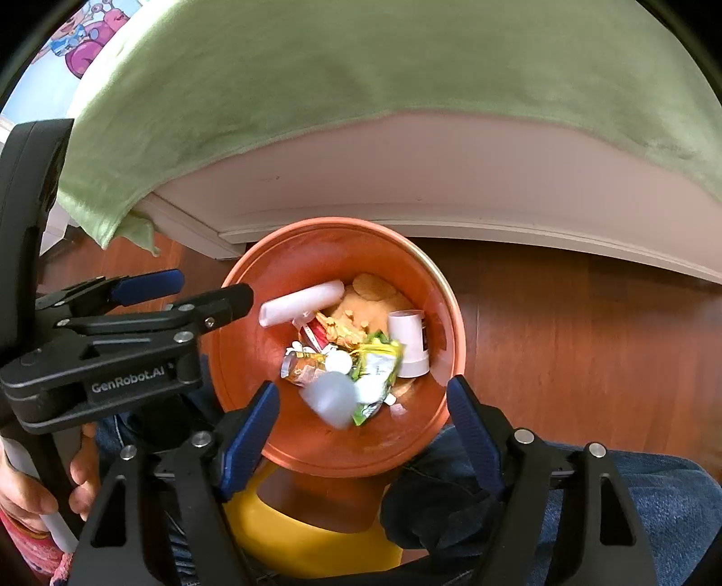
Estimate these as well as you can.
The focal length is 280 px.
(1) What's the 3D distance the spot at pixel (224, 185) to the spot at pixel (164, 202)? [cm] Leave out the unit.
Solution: 12.5
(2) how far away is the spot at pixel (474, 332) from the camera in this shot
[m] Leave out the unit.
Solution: 0.457
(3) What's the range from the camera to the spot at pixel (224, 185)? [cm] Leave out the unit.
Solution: 29.4
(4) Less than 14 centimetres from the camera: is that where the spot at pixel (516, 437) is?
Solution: Yes
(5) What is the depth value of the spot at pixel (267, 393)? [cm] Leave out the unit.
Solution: 9.6
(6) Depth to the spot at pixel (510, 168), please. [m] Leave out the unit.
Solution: 0.226
